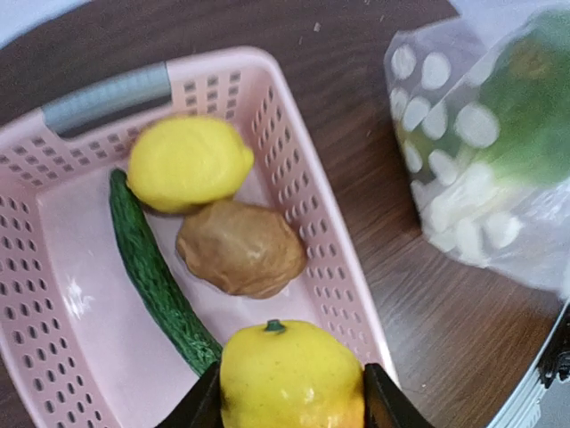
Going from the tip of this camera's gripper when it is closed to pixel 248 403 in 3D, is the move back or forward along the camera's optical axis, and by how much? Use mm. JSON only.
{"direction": "back", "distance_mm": 20}

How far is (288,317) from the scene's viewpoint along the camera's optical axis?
22.9cm

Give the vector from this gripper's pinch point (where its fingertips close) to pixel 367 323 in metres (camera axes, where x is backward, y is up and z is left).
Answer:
(-0.070, -0.005, -0.042)

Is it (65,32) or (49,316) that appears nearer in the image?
(49,316)

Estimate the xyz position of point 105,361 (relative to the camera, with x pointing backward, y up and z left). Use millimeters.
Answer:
(-184, -107, 144)

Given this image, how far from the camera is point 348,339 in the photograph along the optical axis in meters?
0.194

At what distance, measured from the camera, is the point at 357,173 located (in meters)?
0.266

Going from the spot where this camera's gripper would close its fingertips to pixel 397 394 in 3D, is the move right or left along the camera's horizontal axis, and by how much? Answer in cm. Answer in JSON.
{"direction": "right", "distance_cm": 2.8}

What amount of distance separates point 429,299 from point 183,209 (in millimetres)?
241

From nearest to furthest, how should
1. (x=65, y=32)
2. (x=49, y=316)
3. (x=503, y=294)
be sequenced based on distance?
(x=49, y=316) → (x=65, y=32) → (x=503, y=294)

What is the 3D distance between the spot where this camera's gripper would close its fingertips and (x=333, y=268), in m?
0.094

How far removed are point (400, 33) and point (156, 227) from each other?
0.362 meters

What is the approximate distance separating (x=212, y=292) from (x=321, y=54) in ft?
0.817

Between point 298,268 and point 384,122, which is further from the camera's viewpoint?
point 384,122

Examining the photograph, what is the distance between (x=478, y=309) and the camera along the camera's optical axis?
11.46 inches

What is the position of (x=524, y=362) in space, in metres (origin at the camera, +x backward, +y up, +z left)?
(-0.311, -0.201, -0.334)

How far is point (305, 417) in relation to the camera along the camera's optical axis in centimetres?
7.1

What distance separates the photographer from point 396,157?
0.925 feet

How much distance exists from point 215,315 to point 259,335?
141mm

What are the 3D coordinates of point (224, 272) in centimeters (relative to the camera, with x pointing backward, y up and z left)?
(-17.0, -2.9, 3.9)

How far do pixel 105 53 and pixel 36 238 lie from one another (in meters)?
0.178

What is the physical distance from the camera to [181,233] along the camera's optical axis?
0.174 meters

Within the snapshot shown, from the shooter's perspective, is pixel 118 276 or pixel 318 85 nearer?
pixel 118 276

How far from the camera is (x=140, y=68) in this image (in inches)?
8.76

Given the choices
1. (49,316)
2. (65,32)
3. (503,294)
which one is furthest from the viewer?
(503,294)

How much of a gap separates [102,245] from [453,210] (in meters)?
0.273

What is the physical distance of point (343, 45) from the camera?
0.937 ft
